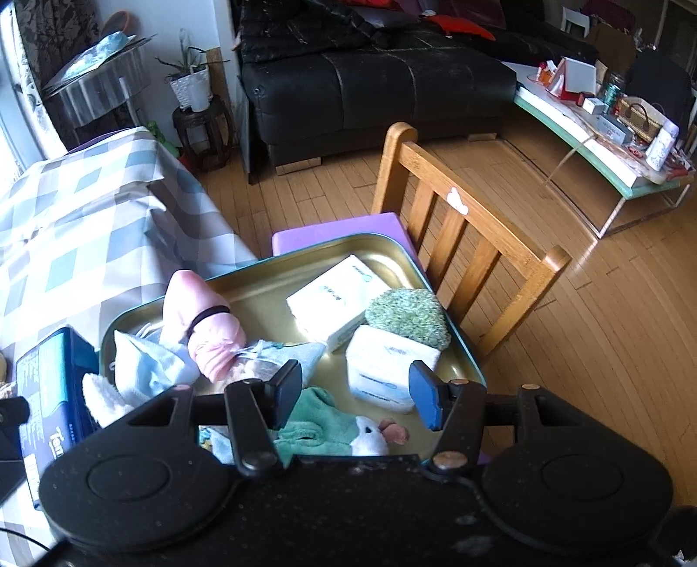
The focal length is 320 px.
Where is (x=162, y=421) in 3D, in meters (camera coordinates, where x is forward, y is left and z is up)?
(0.069, 0.051, -0.035)

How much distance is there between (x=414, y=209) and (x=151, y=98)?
105.8 centimetres

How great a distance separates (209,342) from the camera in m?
0.219

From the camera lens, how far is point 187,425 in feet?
0.214

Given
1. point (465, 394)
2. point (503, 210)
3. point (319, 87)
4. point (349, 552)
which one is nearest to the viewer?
point (349, 552)

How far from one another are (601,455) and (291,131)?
97.2cm

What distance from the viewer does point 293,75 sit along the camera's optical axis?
0.746 meters

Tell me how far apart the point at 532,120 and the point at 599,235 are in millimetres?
785

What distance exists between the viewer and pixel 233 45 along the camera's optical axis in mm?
811

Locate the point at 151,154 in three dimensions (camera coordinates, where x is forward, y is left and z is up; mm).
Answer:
(476, 378, 244)

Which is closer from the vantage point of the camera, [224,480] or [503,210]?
[224,480]

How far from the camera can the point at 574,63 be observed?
752 millimetres

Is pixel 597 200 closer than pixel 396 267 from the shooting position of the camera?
No

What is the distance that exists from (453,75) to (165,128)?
102.0 cm

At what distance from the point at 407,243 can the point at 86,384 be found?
0.316 metres

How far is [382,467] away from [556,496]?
3.3cm

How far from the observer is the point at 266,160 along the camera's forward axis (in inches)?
39.01

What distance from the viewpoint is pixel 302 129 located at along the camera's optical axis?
33.92 inches

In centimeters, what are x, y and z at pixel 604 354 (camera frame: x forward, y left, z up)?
(64.3, -63.1, -17.3)

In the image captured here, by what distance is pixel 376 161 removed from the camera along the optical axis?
1051 mm

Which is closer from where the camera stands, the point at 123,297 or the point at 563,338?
the point at 123,297

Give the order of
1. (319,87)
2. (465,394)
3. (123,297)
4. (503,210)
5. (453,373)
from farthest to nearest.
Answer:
(503,210), (319,87), (123,297), (453,373), (465,394)

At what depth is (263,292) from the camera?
0.934 feet
